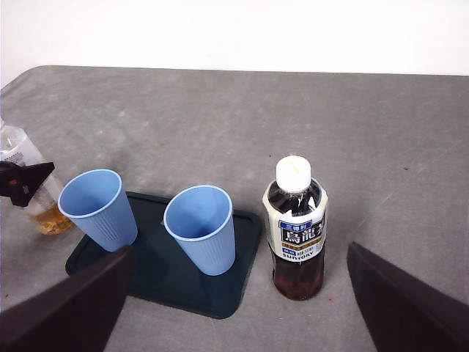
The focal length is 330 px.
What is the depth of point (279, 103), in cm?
70.3
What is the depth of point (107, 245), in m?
0.472
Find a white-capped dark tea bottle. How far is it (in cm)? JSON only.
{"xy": [294, 231], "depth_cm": 30.4}
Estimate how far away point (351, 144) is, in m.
0.592
